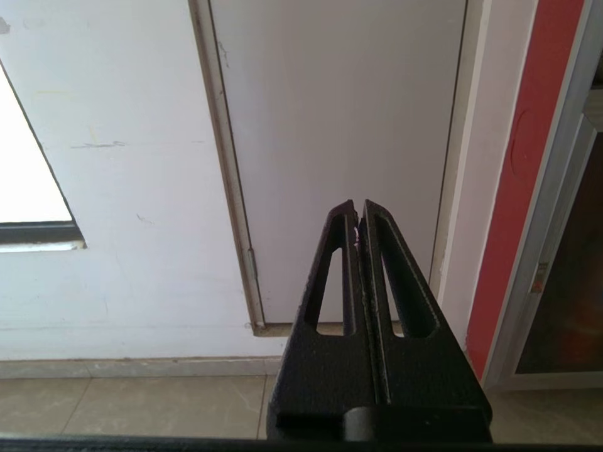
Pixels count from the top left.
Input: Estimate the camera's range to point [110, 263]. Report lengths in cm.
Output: 119.8
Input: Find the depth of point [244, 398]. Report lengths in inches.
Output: 52.1
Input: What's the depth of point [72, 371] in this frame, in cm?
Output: 147.0
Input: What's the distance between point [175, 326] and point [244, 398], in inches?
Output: 12.6
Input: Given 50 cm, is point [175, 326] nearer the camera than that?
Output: Nope.
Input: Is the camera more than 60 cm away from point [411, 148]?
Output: Yep.
